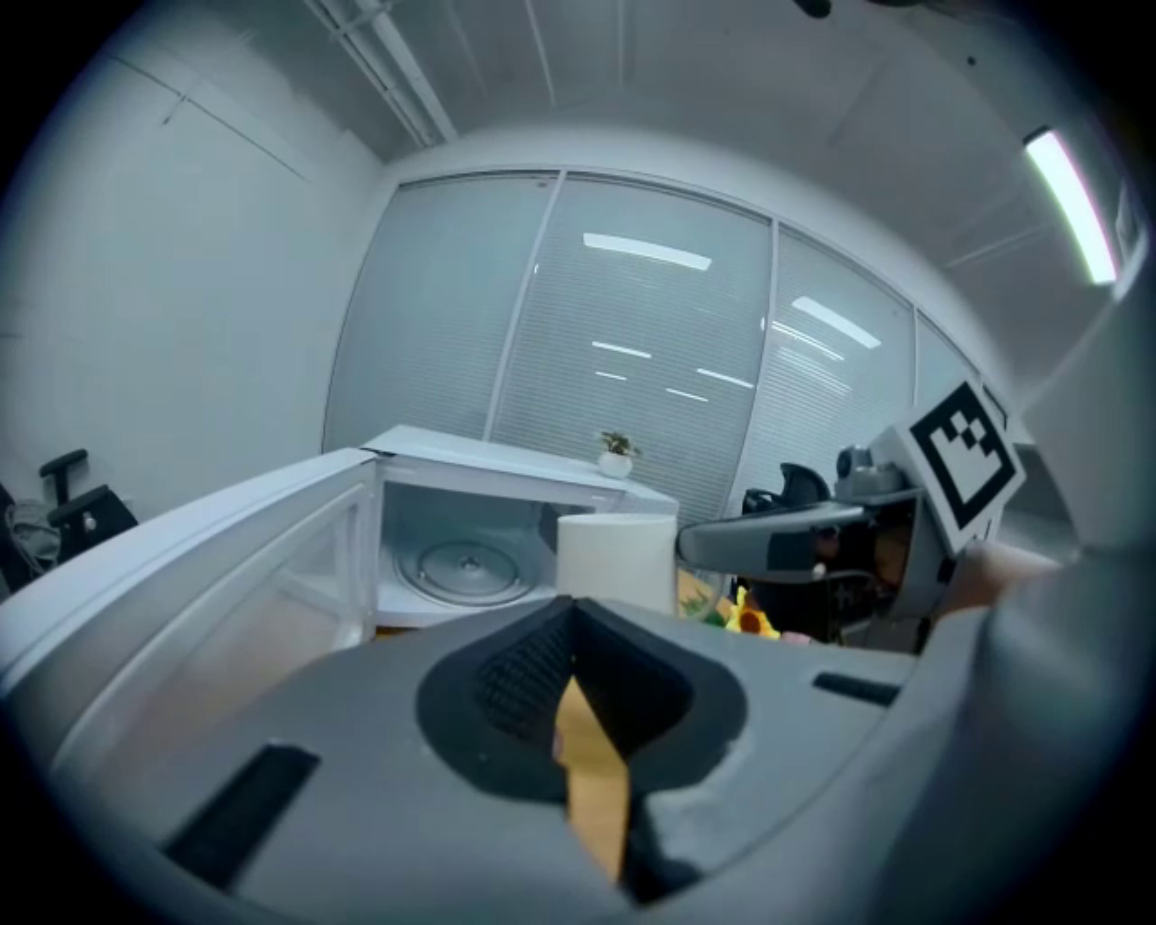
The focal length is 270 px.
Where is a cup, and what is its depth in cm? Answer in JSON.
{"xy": [615, 557], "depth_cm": 14.7}
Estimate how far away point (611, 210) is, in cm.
103.0
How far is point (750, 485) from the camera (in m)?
1.07
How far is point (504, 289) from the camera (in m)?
1.10
